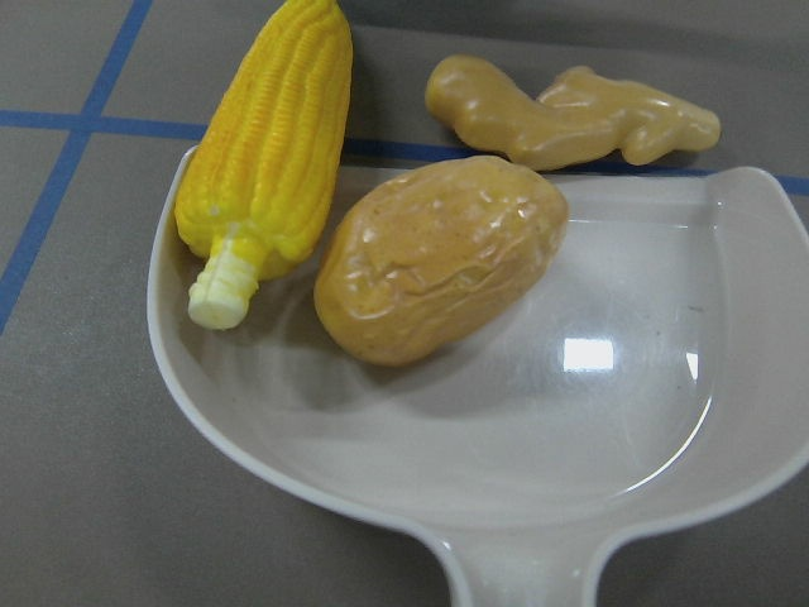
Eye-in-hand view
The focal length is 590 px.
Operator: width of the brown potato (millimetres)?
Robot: Around 59 mm.
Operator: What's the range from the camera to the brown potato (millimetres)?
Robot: Around 190 mm.
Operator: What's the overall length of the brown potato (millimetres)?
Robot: Around 91 mm.
